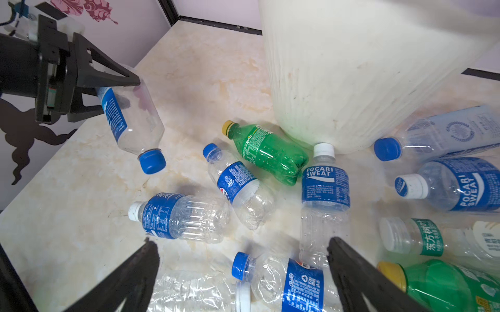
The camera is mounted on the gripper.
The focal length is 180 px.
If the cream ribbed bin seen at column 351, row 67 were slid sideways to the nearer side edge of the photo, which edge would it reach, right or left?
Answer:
Right
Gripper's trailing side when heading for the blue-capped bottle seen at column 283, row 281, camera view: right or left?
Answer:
Left
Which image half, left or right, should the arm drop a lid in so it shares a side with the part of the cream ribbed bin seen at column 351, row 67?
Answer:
Right
